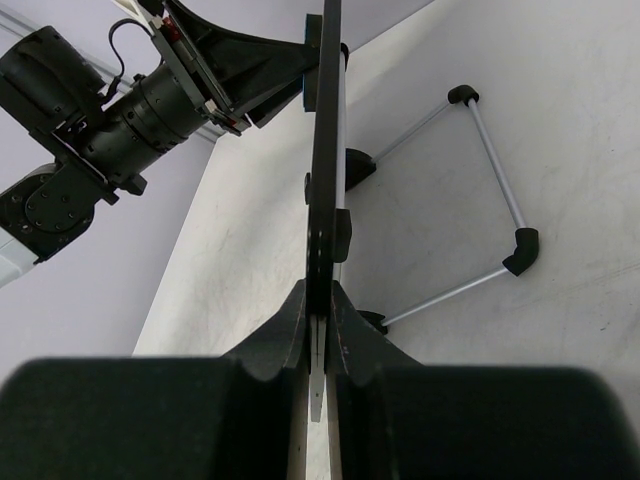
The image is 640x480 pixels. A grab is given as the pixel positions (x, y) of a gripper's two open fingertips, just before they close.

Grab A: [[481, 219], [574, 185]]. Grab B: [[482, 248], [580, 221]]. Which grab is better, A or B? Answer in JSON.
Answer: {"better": "B", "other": "misses"}

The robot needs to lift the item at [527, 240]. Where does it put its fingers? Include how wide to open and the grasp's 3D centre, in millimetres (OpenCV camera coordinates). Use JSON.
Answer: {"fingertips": [[493, 269], [552, 225]], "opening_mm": 38, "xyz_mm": [108, 2, 208]}

